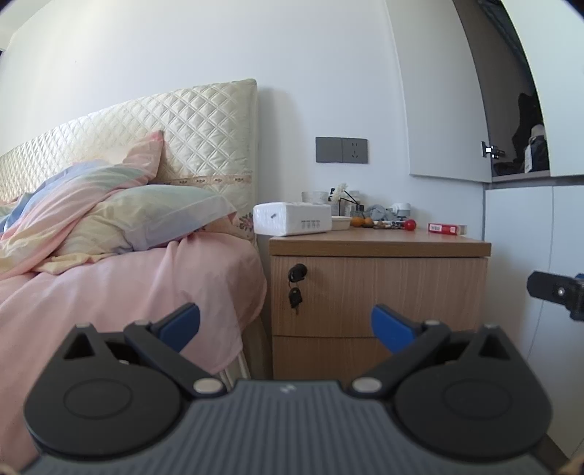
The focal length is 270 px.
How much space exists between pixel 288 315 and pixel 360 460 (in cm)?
41.1

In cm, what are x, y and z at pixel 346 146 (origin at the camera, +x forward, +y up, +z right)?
(82.4, 31.1, 18.2)

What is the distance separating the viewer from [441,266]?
40.3 cm

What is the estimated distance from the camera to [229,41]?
0.790 metres

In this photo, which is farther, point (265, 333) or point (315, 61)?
point (315, 61)

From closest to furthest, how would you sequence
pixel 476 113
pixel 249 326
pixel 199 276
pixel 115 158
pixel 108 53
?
pixel 199 276 → pixel 249 326 → pixel 115 158 → pixel 476 113 → pixel 108 53

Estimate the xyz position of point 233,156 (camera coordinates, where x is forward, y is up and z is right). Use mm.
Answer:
(722, 241, -160)

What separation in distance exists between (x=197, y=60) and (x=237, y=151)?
1.572 ft

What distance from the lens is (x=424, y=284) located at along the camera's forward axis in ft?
1.345

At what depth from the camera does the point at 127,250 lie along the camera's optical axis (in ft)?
1.221

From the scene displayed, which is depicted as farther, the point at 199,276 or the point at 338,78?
the point at 338,78

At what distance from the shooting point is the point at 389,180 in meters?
0.829

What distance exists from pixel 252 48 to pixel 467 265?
959 mm

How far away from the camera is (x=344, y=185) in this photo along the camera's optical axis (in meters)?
0.745

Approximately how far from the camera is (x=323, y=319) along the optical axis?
0.433 m

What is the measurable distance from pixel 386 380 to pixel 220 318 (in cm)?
33.4

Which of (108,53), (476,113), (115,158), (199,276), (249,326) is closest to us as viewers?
(199,276)

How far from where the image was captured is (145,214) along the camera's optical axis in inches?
15.80

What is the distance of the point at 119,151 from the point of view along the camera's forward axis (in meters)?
0.663

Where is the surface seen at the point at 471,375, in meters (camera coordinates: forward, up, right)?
(0.054, -0.036, 0.048)

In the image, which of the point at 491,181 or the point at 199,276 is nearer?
the point at 199,276

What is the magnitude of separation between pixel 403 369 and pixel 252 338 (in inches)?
21.42

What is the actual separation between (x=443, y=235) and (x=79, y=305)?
23.97 inches
